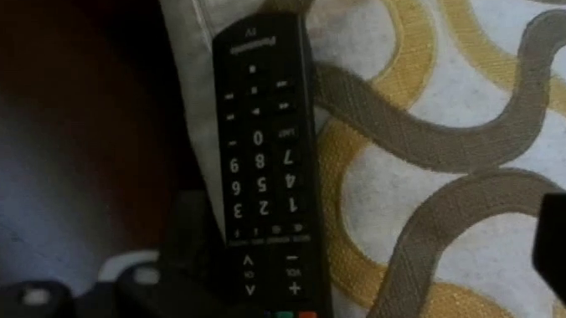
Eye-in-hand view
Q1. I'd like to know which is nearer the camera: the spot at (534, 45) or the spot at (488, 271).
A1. The spot at (488, 271)

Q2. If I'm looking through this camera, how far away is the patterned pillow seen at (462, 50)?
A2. Approximately 28.7 centimetres

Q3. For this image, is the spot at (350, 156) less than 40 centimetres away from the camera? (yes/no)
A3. Yes

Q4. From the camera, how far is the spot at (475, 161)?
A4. Approximately 27.2 centimetres

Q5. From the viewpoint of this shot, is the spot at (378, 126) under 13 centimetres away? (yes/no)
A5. No

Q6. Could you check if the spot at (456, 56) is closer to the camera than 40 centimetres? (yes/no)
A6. Yes

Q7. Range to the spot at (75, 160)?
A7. Approximately 25.6 centimetres

